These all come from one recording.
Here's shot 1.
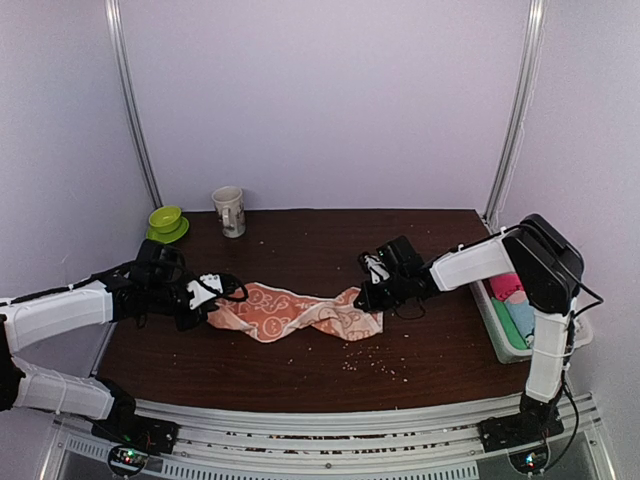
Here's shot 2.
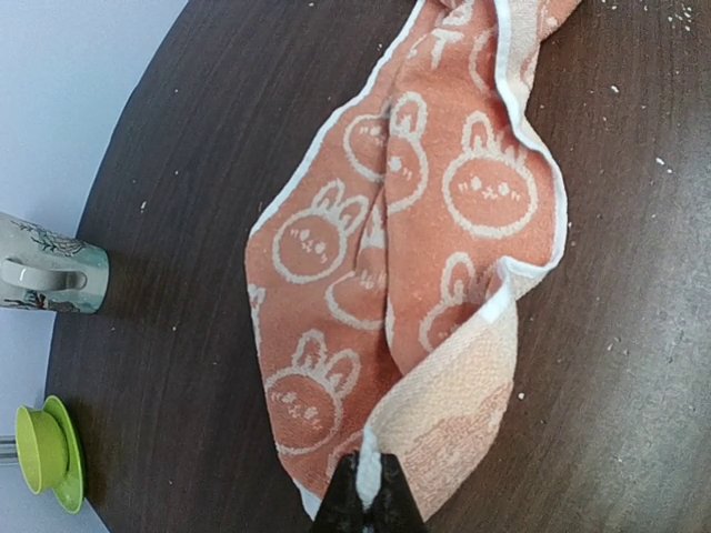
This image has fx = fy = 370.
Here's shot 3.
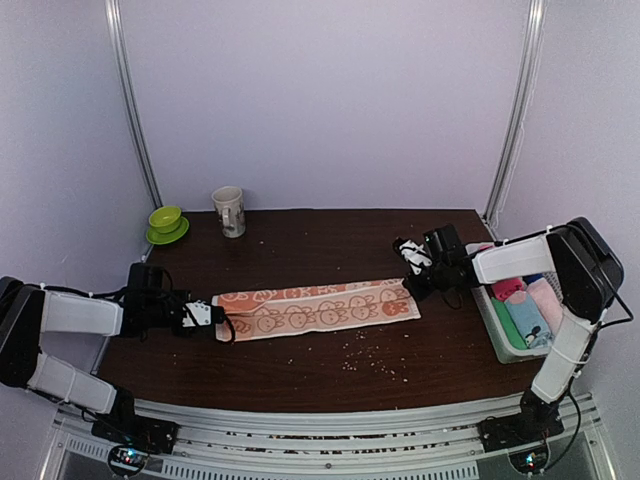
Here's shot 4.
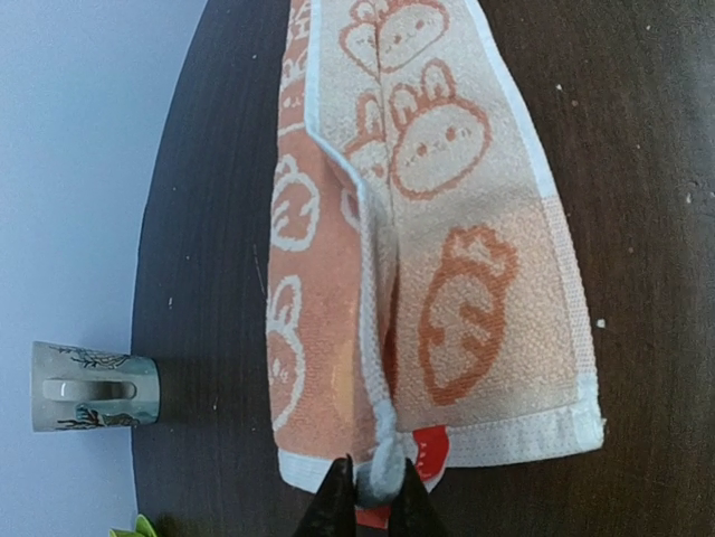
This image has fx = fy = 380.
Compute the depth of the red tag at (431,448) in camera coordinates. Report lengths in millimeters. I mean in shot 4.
Approximately 125 millimeters.
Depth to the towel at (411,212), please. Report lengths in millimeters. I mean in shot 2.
Approximately 184 millimeters.
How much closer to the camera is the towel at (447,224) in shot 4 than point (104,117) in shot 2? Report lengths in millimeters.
249 millimeters.
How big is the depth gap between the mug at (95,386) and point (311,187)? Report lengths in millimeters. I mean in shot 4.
Approximately 104 millimeters.
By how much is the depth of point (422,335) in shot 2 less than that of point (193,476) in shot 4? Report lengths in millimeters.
96 millimeters.
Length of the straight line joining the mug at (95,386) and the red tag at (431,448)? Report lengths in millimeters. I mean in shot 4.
Approximately 319 millimeters.
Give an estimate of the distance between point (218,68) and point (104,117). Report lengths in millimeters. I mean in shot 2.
Approximately 213 millimeters.
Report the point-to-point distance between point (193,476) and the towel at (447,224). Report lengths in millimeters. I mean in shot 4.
Approximately 291 millimeters.
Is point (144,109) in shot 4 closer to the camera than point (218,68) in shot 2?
No.
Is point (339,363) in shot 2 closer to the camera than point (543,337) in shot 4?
No.
